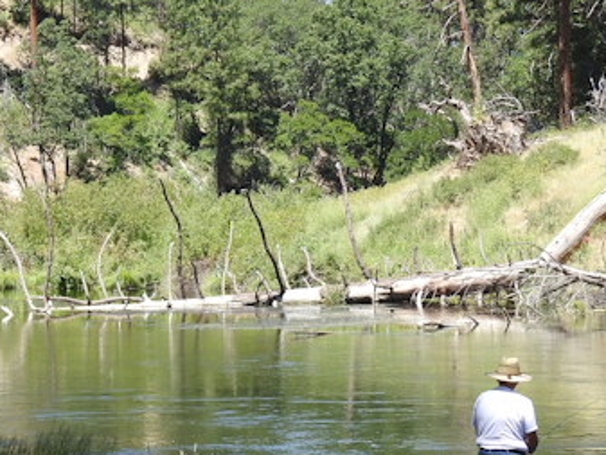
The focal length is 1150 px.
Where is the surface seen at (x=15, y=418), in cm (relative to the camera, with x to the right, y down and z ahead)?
(-483, 320, 1913)

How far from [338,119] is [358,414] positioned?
2204 inches

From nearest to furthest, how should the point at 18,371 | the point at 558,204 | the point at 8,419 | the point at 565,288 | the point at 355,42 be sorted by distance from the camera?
the point at 8,419 → the point at 18,371 → the point at 565,288 → the point at 558,204 → the point at 355,42

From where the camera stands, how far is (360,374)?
2411 centimetres

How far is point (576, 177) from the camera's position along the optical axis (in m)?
43.4

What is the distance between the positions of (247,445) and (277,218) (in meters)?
30.0

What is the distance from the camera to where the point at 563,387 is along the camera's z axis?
21.4 meters

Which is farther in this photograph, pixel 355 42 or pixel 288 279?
pixel 355 42

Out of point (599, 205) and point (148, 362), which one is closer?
point (148, 362)

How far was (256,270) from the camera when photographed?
43333mm

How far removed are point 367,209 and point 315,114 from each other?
25.9m

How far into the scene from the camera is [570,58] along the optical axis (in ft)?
191

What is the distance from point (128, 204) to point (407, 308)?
52.0 ft

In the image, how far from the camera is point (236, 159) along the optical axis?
79774 millimetres

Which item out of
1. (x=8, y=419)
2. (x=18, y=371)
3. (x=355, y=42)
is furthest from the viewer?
(x=355, y=42)

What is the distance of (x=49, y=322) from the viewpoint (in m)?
36.8

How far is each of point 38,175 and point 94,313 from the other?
39.3 meters

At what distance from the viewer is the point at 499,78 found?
239 feet

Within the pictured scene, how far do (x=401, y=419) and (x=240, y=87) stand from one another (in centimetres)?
5946

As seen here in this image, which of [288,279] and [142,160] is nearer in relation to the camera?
[288,279]

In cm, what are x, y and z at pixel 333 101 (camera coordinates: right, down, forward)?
(201, -835, 7676)

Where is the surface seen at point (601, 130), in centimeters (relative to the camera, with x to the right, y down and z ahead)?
(1193, -389, 4690)

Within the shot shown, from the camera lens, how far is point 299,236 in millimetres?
45459
